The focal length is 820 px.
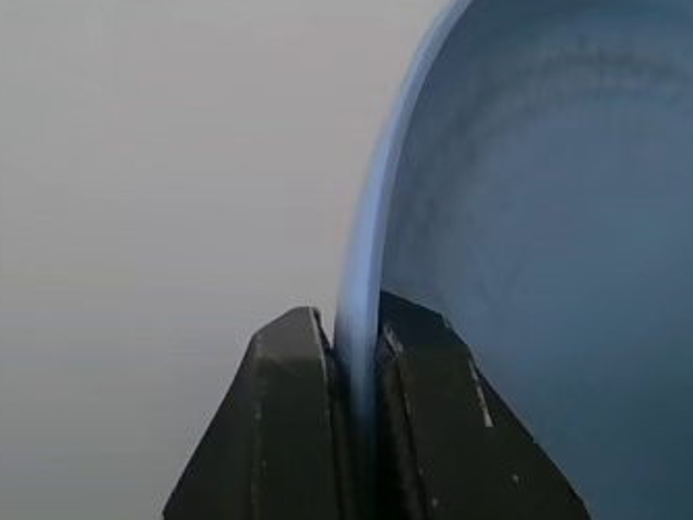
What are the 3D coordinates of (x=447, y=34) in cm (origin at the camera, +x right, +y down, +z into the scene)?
(1.3, -3.0, 11.2)

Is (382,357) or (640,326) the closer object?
(382,357)

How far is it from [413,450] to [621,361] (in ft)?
0.285

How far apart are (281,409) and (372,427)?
10mm

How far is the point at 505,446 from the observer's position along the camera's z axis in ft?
0.232

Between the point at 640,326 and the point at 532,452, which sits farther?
the point at 640,326

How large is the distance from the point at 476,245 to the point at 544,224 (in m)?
0.017

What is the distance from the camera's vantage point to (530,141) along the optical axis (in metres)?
0.143

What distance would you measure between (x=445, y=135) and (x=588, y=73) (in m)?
0.037

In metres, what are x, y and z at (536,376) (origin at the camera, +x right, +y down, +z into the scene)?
(0.031, 0.019, 0.139)

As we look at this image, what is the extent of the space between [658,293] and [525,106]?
4.2 cm

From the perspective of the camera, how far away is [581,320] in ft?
0.475

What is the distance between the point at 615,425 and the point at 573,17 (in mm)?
69

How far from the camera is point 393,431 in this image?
2.80 inches

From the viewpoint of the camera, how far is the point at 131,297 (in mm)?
814

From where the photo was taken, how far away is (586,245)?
0.148m

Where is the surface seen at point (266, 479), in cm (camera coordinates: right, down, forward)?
(-0.6, 1.7, 6.4)

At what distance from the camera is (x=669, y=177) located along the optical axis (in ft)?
0.527

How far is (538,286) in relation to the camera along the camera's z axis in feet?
0.464

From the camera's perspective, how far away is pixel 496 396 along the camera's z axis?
0.247 ft
